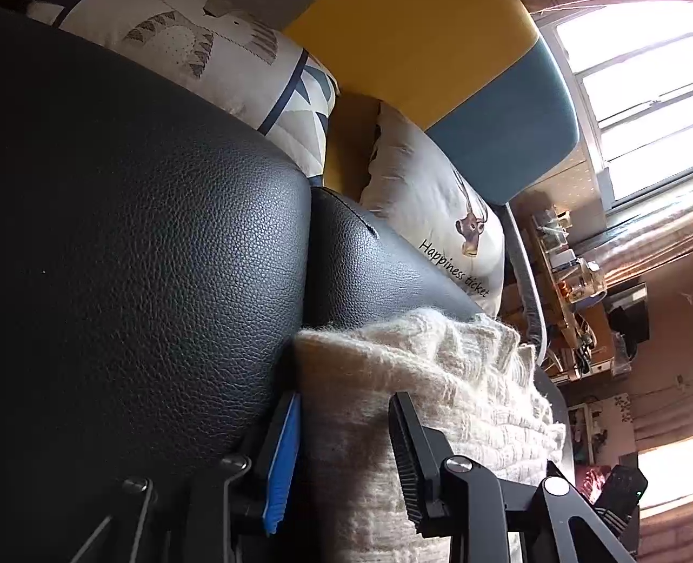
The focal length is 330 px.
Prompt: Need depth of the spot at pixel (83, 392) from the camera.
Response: about 7.3 cm

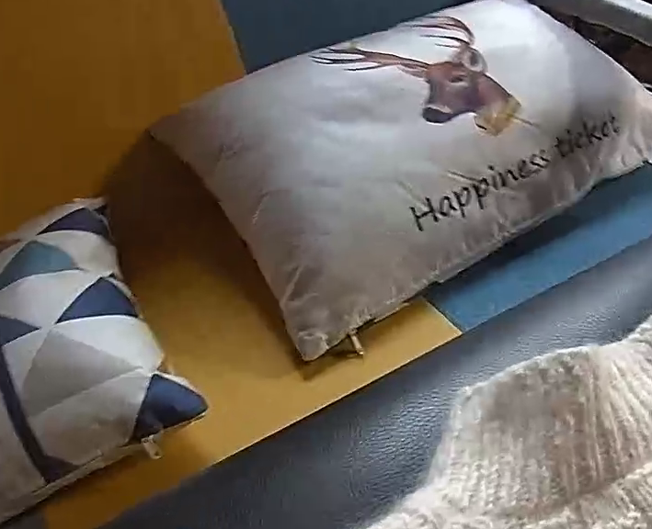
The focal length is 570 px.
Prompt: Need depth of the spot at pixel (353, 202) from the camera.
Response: about 47.1 cm

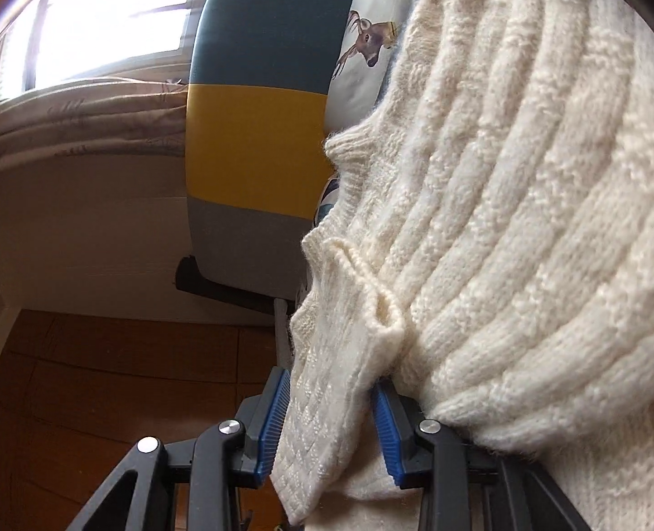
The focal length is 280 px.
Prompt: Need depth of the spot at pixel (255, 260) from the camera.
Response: about 96.8 cm

